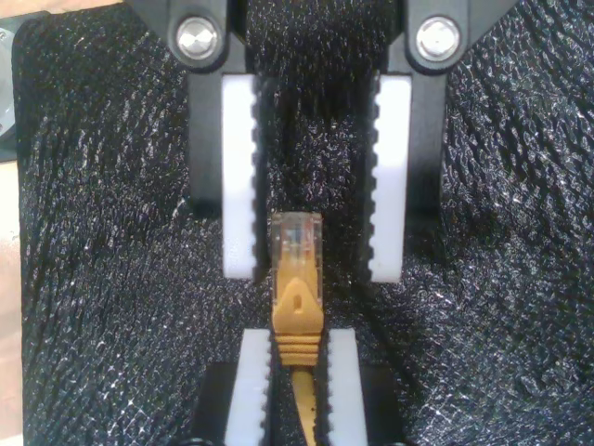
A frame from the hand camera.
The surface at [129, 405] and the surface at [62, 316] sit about 81 millimeters from each other.
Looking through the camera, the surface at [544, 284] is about 371 millimeters away.
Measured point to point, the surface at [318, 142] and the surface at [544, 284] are 178 millimeters apart.
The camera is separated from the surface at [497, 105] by 390 millimeters.
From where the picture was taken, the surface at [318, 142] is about 403 millimeters away.
